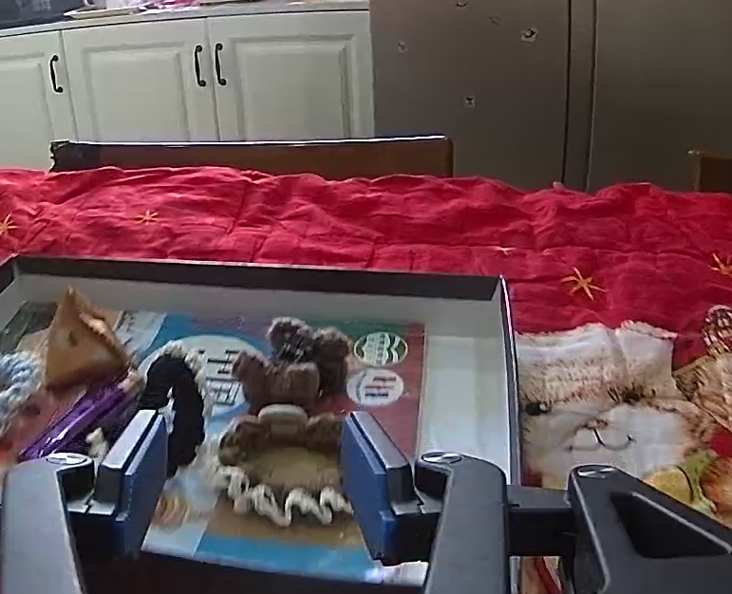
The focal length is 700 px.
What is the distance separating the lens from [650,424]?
34.0 cm

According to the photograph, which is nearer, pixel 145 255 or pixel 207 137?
pixel 145 255

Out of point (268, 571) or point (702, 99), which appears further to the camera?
point (702, 99)

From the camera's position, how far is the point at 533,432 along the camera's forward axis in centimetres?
33.9

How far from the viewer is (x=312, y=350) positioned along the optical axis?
352 mm

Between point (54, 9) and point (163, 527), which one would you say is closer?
point (163, 527)

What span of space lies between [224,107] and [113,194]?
1286 mm

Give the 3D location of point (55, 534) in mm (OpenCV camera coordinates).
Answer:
(-33, 27, 70)

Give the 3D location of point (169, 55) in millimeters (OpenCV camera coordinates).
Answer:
(-514, -646, 1761)

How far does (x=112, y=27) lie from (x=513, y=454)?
1.818 m

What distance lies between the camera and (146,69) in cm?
178.8

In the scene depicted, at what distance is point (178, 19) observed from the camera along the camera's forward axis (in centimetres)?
171.1

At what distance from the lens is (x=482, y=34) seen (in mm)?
1302

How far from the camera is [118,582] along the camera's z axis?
240 mm

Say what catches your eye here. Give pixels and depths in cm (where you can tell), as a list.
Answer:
- brown knitted bear [297, 365]: 33.5 cm
- black scrunchie [178, 403]
- shallow black-rimmed tray [511, 380]: 31.9 cm
- purple clip [72, 427]: 32.1 cm

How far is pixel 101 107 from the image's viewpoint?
1859 millimetres

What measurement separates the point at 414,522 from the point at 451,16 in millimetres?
1337

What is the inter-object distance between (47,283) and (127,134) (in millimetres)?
1594
